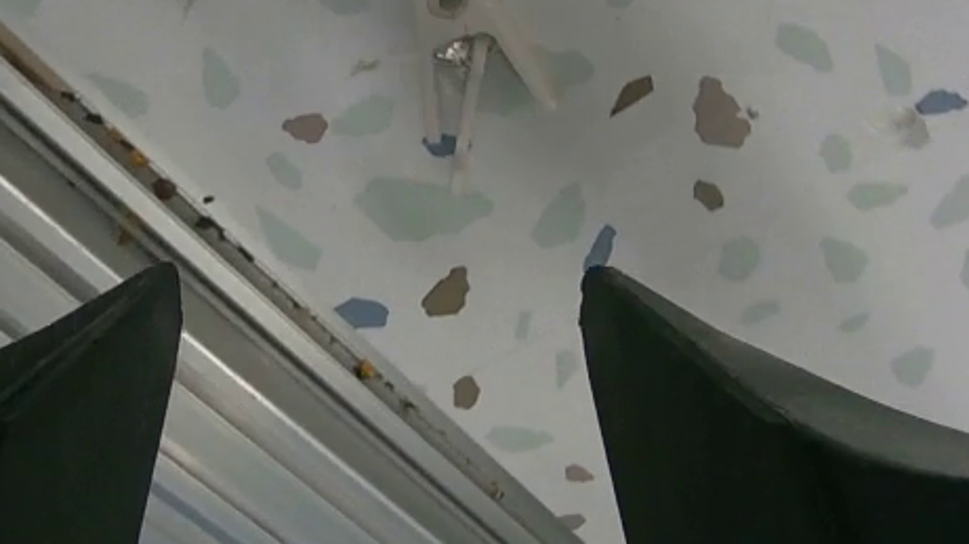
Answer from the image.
In this photo, which way should my eyes move to go from the metal rail seen at column 13, row 91 to the white clip seen at column 455, row 28, left or right? Answer in JSON. -> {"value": "right"}
Cropping steadily from the left border, which object starts losing pixels first: the metal rail seen at column 13, row 91 or the white clip seen at column 455, row 28? Answer in JSON. -> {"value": "the metal rail"}
